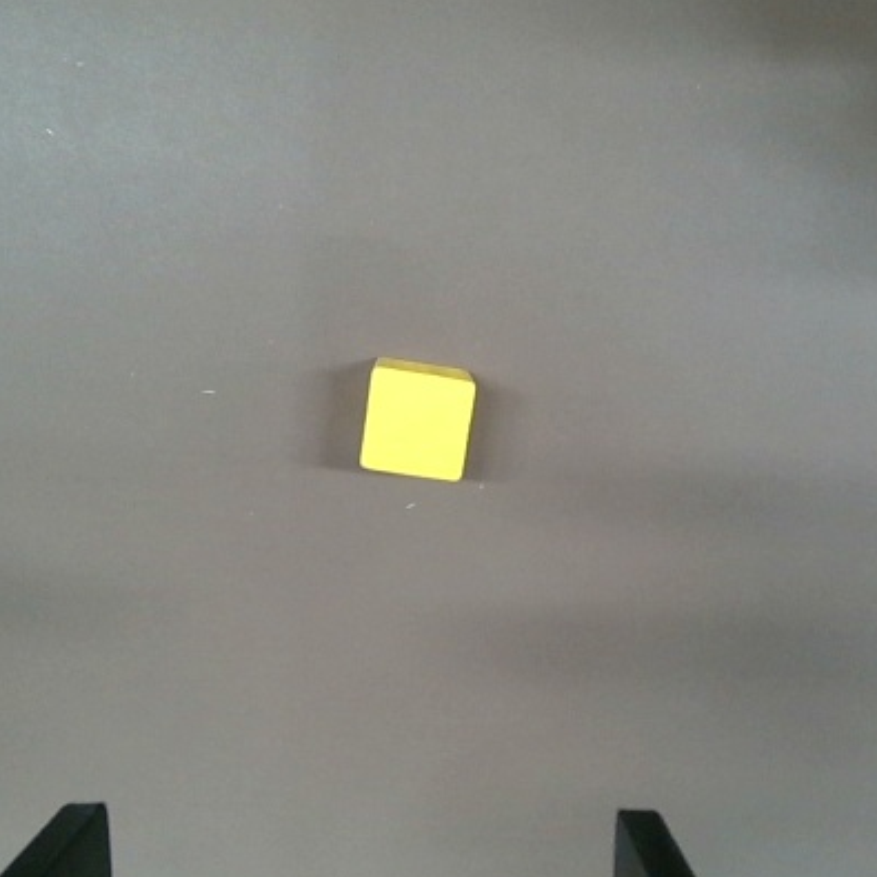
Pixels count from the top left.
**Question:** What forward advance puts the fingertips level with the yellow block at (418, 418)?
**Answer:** 25 cm

